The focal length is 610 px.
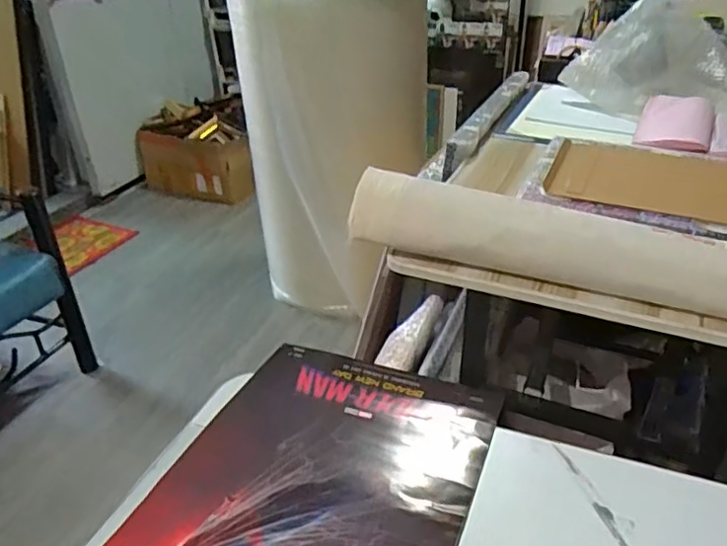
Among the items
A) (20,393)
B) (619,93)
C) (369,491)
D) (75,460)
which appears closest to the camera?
(369,491)

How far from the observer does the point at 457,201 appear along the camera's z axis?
2.459ft

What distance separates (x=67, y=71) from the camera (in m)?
2.588

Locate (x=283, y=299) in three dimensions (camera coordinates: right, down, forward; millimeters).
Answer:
(-269, 89, 2060)

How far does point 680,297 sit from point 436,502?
0.369m

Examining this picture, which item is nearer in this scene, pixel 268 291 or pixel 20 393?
pixel 20 393

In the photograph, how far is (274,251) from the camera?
2.046 metres

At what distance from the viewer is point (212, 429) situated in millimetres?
697

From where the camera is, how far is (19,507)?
1.354 metres

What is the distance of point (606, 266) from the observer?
0.721 meters

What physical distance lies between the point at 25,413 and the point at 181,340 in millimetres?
447

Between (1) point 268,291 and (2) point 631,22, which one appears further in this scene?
(1) point 268,291

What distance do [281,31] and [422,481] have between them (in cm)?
122.0

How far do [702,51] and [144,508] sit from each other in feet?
4.834

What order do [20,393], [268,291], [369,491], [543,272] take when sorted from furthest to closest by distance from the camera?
[268,291]
[20,393]
[543,272]
[369,491]

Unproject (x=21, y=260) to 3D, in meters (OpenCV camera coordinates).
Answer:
(-0.871, -0.033, 1.578)

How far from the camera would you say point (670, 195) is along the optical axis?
0.917 m

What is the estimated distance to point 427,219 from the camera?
77.2cm

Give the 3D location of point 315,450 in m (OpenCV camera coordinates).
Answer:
(-0.051, 0.190, 0.656)

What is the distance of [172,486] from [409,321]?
1.929ft

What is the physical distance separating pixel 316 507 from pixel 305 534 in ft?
0.101

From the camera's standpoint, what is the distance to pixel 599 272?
72.6 centimetres
